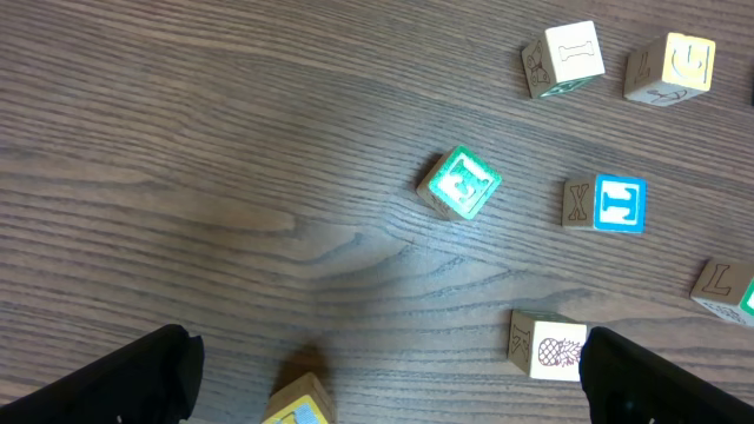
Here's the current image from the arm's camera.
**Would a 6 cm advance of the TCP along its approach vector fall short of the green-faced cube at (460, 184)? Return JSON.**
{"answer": true}

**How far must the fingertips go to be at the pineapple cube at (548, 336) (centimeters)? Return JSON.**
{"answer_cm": 15}

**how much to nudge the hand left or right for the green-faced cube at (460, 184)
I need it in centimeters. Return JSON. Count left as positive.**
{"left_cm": -4}

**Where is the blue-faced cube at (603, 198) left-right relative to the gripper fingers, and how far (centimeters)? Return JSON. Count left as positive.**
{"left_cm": -12}

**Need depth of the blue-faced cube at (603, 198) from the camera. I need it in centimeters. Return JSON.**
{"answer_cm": 21}

